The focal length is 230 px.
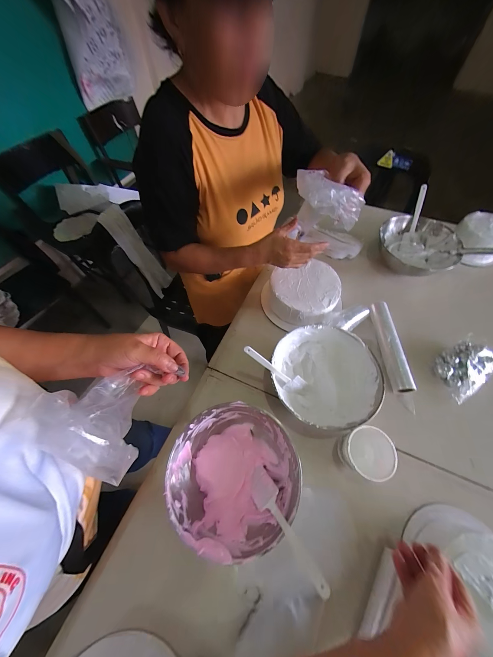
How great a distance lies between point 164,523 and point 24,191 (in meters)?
1.907

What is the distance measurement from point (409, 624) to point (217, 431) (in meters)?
0.374

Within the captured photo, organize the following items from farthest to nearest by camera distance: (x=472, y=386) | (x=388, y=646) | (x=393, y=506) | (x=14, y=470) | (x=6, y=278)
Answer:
(x=6, y=278) > (x=472, y=386) > (x=393, y=506) > (x=388, y=646) > (x=14, y=470)

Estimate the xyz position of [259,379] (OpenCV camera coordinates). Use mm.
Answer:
(35, 132, 598)

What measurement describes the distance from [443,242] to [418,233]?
0.077m

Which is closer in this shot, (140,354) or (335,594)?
(140,354)

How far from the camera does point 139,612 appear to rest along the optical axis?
15.76 inches

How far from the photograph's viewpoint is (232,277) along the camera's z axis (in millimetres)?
727

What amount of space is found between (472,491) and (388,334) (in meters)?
0.354

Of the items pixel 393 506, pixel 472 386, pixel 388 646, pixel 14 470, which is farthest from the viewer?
pixel 472 386

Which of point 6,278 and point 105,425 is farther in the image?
point 6,278

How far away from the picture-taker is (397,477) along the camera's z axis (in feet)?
1.575

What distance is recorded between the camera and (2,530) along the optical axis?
0.161 metres

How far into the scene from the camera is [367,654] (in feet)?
0.771

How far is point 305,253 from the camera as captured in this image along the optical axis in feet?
1.539

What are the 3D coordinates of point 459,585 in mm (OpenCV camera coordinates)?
(268, 323, 288)

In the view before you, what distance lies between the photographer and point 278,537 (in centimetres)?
37.7

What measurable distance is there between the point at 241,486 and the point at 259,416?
5.34 inches

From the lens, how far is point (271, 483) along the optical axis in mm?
455

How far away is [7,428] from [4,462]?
27 mm

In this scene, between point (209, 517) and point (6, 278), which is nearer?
point (209, 517)

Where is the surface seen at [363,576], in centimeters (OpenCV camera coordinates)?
(20.6, 43.7, 40.5)

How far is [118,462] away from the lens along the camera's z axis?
249mm
